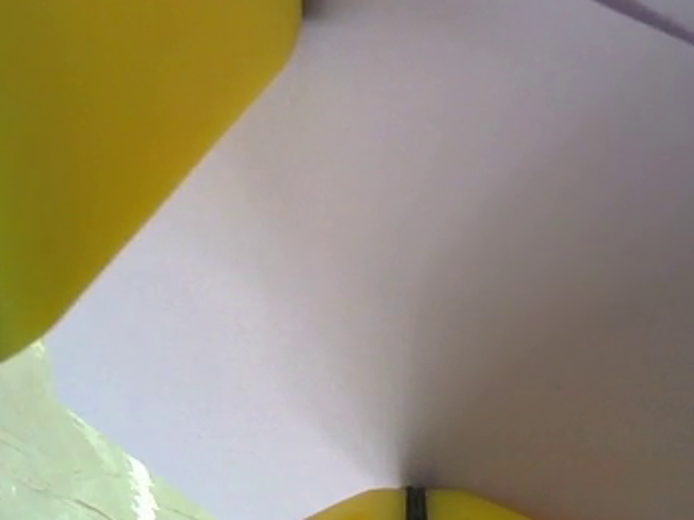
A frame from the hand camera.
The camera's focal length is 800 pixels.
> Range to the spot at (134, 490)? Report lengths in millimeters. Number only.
142
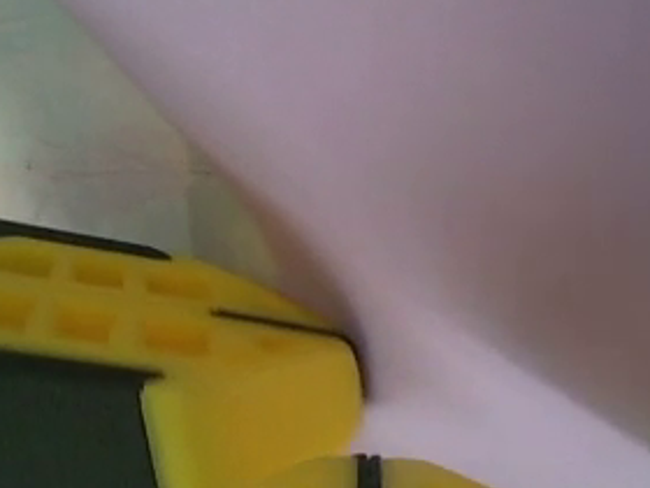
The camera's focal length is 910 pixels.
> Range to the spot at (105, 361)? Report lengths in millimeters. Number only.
117
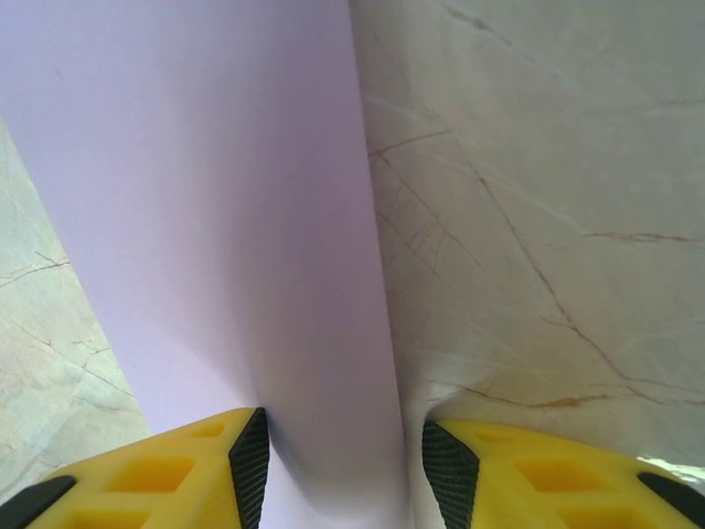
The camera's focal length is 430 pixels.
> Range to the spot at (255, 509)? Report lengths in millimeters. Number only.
83
